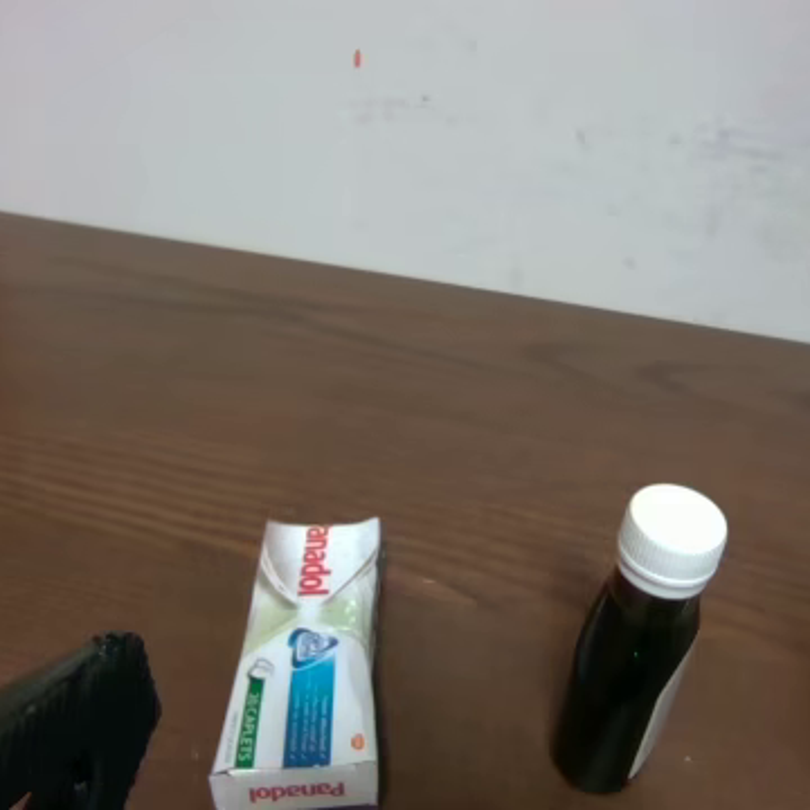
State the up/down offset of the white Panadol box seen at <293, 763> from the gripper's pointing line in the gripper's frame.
Down by 12.5 cm.
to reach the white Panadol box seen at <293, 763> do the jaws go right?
No.
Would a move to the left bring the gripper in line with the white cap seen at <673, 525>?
No.
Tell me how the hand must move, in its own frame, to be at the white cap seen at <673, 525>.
Right by 5.6 cm, then down by 5.3 cm, then forward by 10.6 cm.
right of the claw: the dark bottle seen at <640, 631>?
Yes.
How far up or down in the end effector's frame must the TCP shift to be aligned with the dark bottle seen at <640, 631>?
Down by 8.5 cm.
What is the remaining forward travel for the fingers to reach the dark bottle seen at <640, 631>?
9.8 cm.
